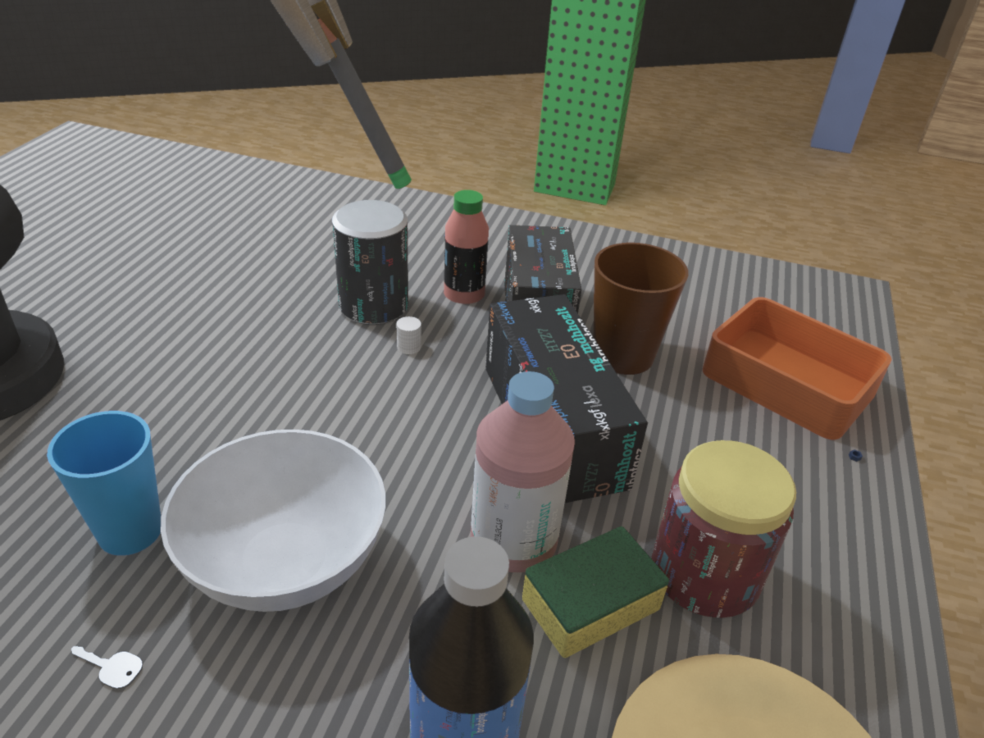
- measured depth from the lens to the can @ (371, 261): 79.1 cm.
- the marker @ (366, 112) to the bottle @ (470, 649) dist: 37.1 cm.
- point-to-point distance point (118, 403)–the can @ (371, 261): 26.6 cm.
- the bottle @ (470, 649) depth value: 38.3 cm.
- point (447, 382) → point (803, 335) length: 37.1 cm.
